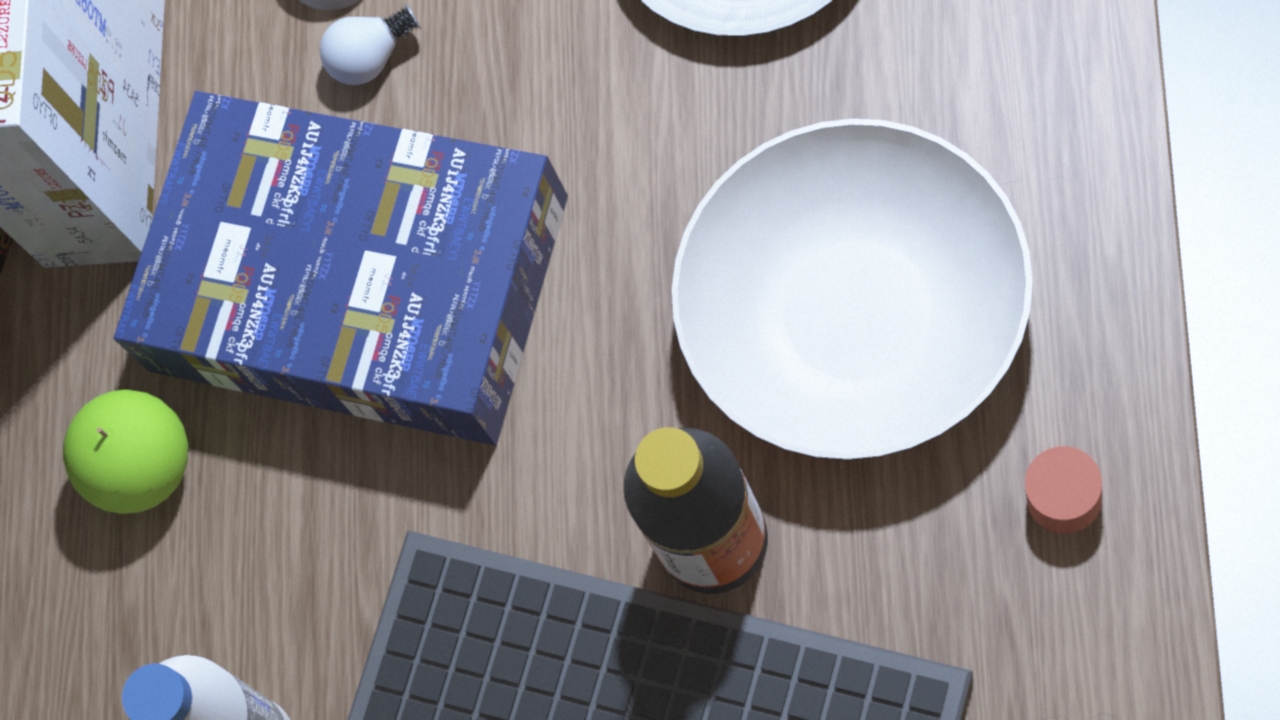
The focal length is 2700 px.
* **camera-to-bulb seen at (363, 45) distance:** 1.47m.
* **range to the bottle seen at (695, 509):** 1.27m.
* **distance camera to the surface at (791, 683):** 1.34m.
* **depth reading for the surface at (244, 241):** 1.42m.
* **depth of the surface at (526, 626):** 1.37m.
* **the box seen at (344, 266) distance from lens:** 1.41m.
* **the bowl seen at (852, 288) depth (from camera):** 1.42m.
